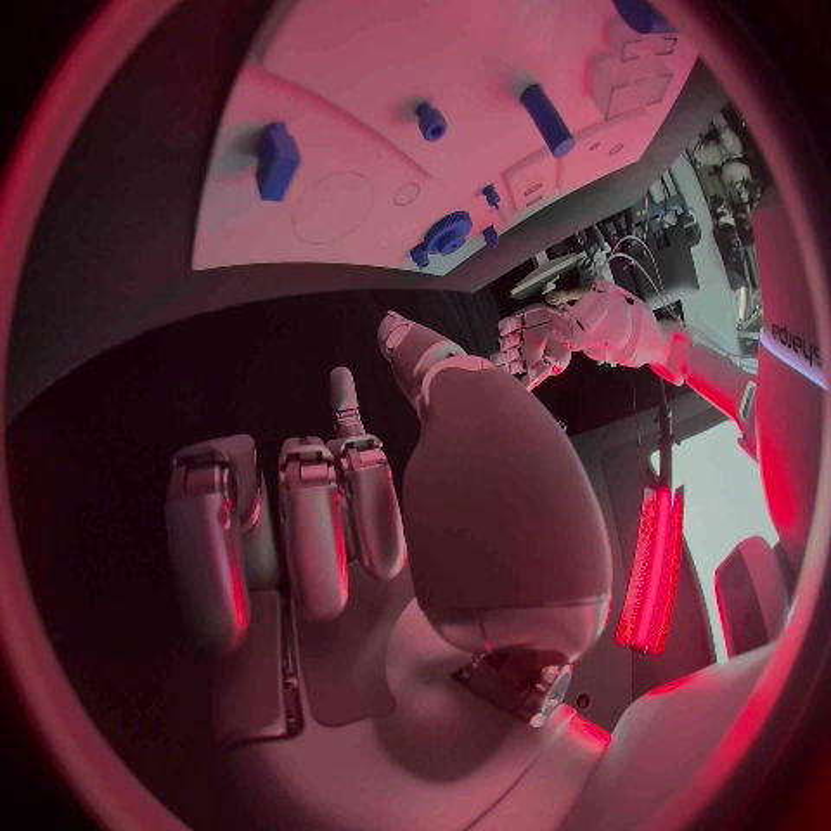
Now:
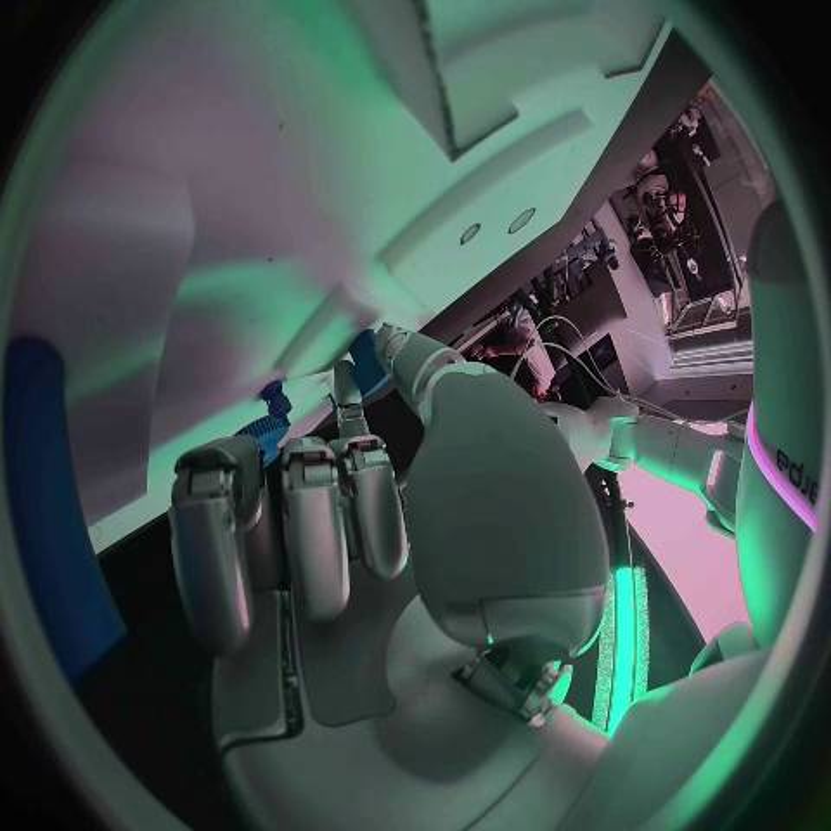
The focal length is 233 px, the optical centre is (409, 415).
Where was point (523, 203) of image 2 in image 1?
[616, 140]
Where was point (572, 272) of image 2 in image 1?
[651, 229]
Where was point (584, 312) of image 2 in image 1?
[658, 270]
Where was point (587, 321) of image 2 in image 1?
[661, 280]
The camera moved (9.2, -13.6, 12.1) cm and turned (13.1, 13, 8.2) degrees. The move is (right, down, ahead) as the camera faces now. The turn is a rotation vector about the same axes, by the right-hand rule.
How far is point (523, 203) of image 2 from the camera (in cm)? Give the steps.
Same point in image 1: (616, 140)
Lens distortion: too large to triangulate
Depth by eye ≈ 10.1 cm
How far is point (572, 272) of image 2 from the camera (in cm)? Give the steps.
Same point in image 1: (651, 229)
Lens distortion: too large to triangulate
Depth by eye ≈ 103.1 cm
